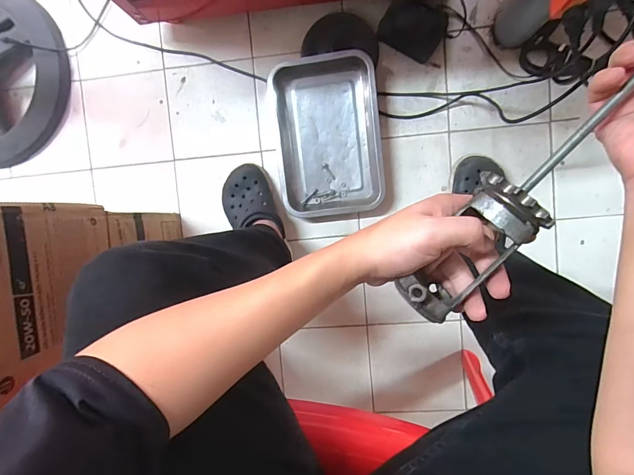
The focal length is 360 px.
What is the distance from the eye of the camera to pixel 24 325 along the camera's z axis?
41.6cm

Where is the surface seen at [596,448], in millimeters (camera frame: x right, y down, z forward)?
(189, 143, 243)

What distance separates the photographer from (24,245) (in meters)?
0.422

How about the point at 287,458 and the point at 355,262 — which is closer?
the point at 355,262

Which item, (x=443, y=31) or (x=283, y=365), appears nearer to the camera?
(x=443, y=31)

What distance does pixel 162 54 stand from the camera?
0.805 metres

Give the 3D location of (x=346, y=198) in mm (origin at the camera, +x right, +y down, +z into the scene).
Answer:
(63, -84, 781)

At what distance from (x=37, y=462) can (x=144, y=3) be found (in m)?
0.838

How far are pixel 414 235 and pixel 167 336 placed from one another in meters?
0.180

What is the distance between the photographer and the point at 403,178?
76.8 cm

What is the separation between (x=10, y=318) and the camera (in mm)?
401

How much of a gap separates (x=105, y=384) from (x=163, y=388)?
1.33 inches

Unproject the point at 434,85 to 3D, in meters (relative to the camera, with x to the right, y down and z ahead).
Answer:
(0.246, -0.317, 0.751)

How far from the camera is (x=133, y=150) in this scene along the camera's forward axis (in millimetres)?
828

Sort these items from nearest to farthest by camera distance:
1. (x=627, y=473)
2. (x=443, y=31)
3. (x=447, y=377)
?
(x=627, y=473), (x=443, y=31), (x=447, y=377)

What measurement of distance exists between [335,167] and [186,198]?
347mm

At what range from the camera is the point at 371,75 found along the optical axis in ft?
2.330

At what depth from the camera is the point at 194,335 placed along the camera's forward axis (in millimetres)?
241

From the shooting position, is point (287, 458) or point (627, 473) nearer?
point (627, 473)

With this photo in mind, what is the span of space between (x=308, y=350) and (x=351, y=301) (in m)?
0.154

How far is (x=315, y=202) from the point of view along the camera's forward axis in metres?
0.785

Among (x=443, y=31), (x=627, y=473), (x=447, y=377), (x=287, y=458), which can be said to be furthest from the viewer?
(x=447, y=377)

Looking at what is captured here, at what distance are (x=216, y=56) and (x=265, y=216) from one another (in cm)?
39.0
